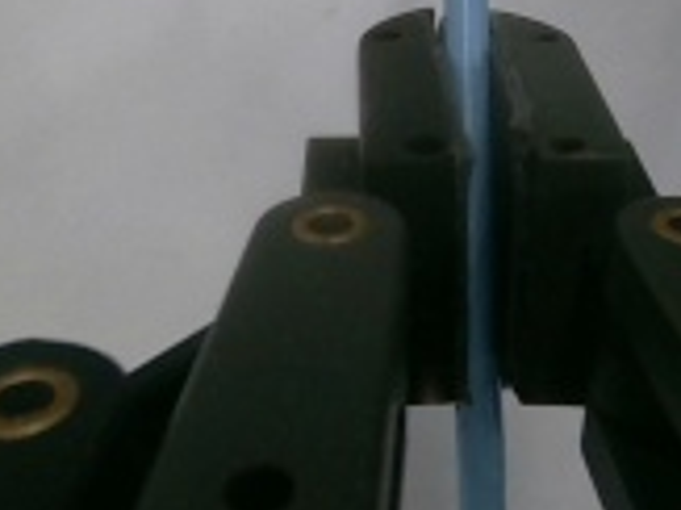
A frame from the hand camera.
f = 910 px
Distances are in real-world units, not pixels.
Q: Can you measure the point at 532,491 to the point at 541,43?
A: 67 millimeters
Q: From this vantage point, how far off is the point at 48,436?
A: 60 millimeters
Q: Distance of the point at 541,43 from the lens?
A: 100 millimeters
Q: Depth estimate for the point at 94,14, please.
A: 149 millimeters
